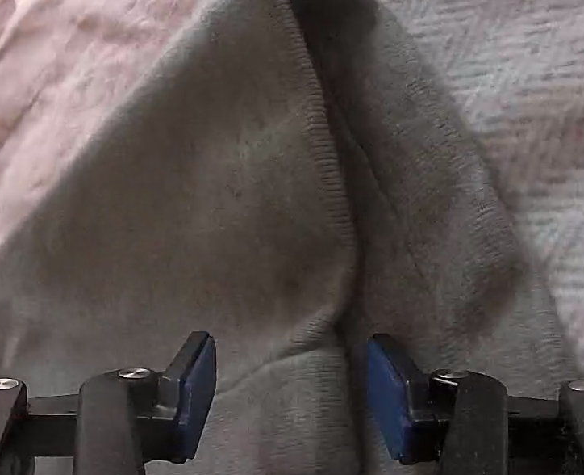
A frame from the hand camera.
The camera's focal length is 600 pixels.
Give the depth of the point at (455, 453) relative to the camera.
7.4 centimeters
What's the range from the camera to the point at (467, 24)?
18.0 centimeters
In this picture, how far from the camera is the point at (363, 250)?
15.4 centimeters
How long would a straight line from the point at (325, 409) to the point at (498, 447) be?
7.4 centimeters
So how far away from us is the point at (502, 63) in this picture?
16.7 centimeters
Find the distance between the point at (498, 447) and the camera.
7.5 centimeters
